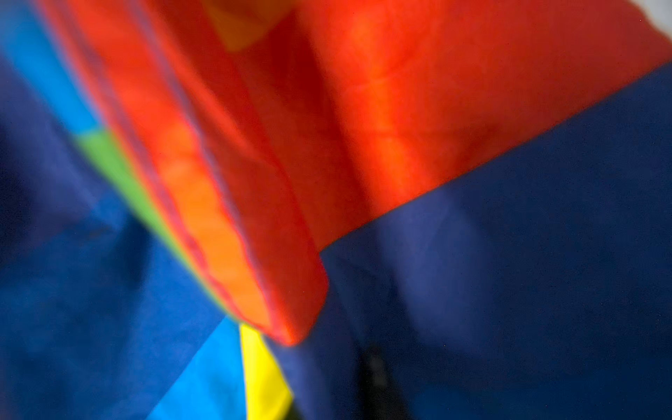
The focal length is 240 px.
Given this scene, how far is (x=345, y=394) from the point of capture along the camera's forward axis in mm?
70

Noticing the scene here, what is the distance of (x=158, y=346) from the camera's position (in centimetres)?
9.3

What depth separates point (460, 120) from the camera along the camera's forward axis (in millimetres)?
81

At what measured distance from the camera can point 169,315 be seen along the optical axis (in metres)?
0.092

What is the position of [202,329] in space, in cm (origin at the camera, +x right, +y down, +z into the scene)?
(-5.5, 4.2, 9.4)

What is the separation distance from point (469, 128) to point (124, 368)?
153mm

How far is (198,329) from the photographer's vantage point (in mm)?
94

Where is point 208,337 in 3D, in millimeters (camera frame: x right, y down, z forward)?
(-53, 46, 95)

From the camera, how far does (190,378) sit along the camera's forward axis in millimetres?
95

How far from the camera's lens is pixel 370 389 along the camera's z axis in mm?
70

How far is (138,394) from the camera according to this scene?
9.2cm

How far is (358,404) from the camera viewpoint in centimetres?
7.3

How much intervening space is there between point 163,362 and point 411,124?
0.127 m

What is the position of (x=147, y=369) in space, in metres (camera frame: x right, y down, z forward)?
(-0.076, 0.056, 0.093)
